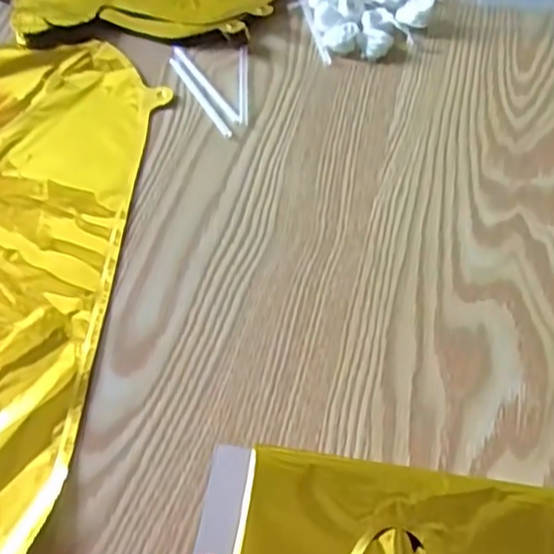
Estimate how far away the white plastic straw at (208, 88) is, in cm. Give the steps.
Edges: (243, 46), (243, 125)
True size ≈ 5.1 cm
Size in the image = 125 − 46 = 79 px
Focal length ≈ 700 px
Depth = focal length × true size / size in the image = 700 × 5.1 / 79 = 45.2 cm
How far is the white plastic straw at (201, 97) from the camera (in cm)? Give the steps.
Edges: (170, 57), (230, 137)
True size ≈ 6.5 cm
Size in the image = √((230 − 170)² + (137 − 57)²) = 100 px
Depth = focal length × true size / size in the image = 700 × 6.5 / 100 = 45.5 cm
